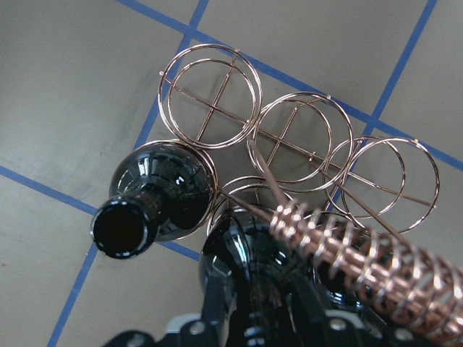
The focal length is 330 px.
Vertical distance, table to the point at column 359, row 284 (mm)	246
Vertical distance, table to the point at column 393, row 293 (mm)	255
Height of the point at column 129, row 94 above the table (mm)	0
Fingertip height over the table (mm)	246
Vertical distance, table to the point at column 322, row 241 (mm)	241
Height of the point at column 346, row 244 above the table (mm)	241
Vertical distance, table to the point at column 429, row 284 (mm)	259
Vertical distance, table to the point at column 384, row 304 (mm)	247
